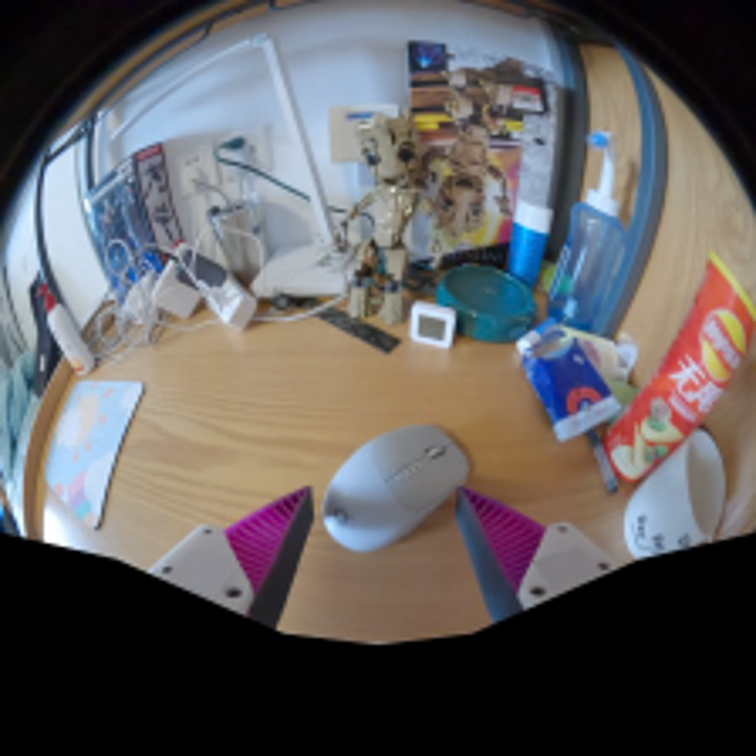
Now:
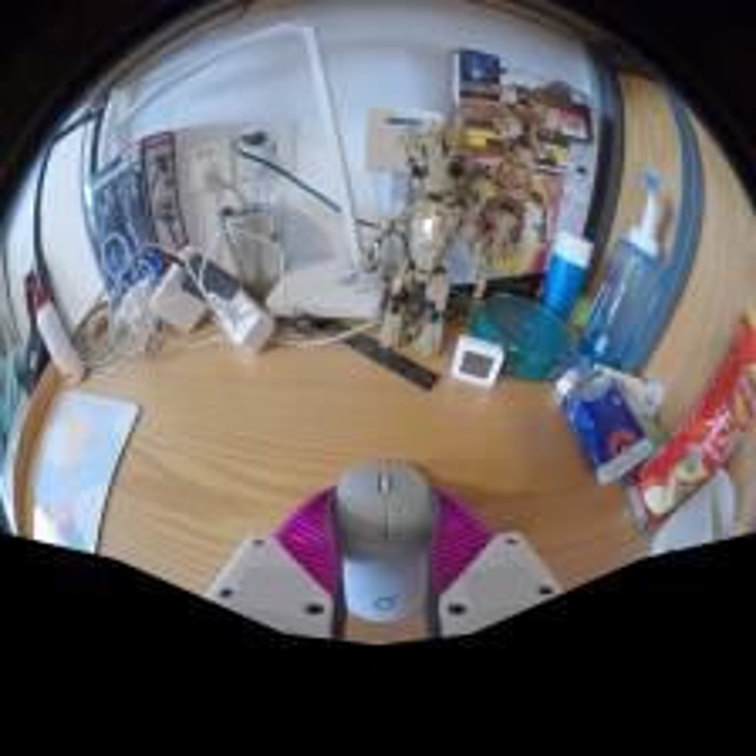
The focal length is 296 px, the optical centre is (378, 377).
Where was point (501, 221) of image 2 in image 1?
[460, 196]
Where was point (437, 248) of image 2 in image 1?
[393, 226]
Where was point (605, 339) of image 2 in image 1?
[573, 302]
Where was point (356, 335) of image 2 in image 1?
[328, 309]
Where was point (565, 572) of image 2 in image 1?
hidden
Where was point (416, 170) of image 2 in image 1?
[371, 159]
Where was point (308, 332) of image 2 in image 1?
[287, 309]
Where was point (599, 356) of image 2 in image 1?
[568, 319]
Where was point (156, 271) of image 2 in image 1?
[156, 268]
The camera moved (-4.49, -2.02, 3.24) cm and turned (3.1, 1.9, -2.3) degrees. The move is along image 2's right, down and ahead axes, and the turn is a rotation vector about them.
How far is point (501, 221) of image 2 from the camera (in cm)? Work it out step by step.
Match in image 1: (460, 196)
Lens distortion: too large to triangulate
Estimated depth: about 29.6 cm
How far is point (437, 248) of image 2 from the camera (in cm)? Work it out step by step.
Match in image 1: (393, 226)
Lens distortion: too large to triangulate
Estimated depth: about 27.2 cm
